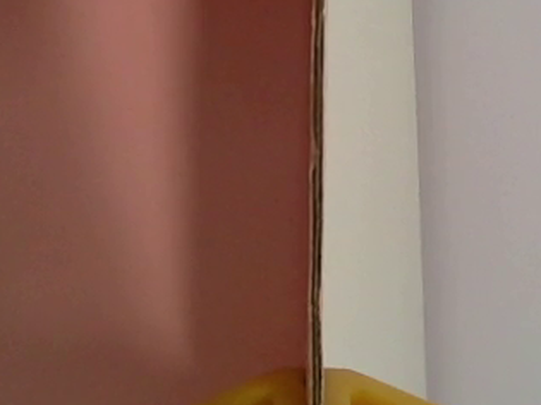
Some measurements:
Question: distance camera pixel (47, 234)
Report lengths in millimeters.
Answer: 141

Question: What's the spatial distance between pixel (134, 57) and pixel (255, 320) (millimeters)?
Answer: 61

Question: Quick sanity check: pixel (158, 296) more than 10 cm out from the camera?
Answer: Yes.

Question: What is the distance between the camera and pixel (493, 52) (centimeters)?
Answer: 50.9

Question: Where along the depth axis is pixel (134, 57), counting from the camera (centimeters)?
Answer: 14.1

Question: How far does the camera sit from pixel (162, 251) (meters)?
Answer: 0.144

